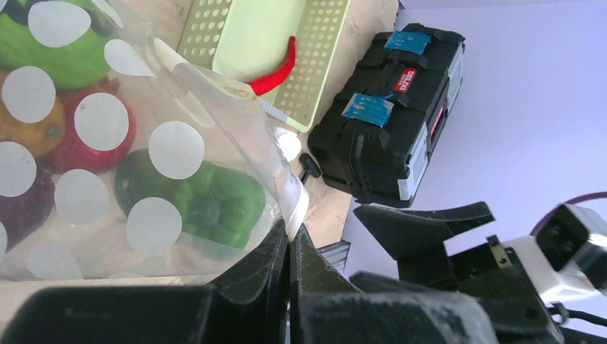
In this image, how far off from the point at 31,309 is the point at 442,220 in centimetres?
29.2

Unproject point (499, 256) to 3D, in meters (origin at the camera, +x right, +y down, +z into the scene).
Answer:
(0.159, 0.069, 0.254)

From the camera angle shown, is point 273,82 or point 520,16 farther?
point 520,16

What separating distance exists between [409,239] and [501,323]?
105 millimetres

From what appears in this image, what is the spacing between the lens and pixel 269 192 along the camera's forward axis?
13.6 centimetres

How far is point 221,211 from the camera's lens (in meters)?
0.140

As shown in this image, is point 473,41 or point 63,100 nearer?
point 63,100

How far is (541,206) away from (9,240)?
0.892 meters

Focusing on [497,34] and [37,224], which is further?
[497,34]

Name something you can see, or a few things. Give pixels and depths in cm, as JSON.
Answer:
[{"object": "pale zipper strip", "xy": [295, 201], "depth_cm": 12.4}]

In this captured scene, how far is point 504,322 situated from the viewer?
0.196 metres

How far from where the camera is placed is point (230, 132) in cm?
14.6

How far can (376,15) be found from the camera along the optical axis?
766mm

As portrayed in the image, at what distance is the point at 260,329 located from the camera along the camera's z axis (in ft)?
0.156

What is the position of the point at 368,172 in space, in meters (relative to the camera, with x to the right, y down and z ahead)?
(0.119, -0.002, 0.599)

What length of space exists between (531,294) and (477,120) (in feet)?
2.263

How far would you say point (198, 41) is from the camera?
342 millimetres

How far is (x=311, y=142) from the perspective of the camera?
0.644 m
